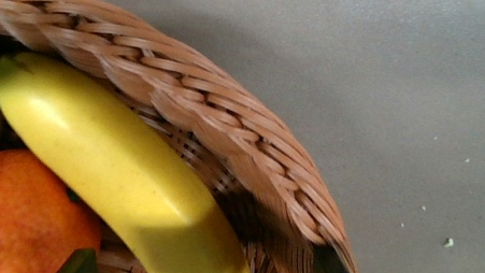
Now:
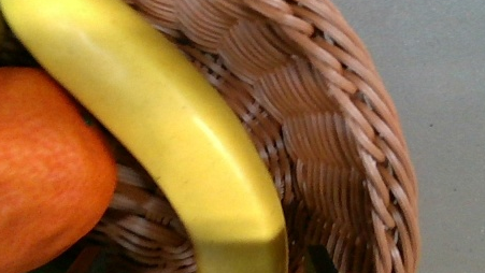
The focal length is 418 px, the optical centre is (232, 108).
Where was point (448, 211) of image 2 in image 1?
out of view
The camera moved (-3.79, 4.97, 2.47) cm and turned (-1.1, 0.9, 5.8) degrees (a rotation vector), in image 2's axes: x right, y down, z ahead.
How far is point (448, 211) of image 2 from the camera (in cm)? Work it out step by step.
In image 1: out of view, so can't triangulate
Estimated depth ≈ 20.8 cm
